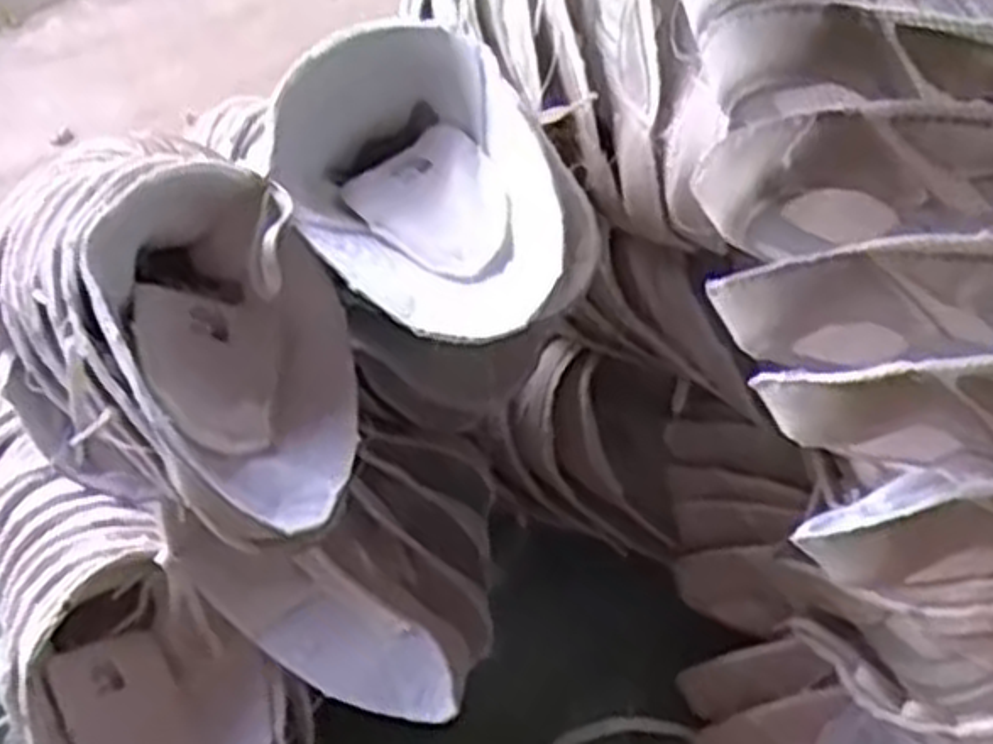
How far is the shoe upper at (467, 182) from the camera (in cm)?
68.8
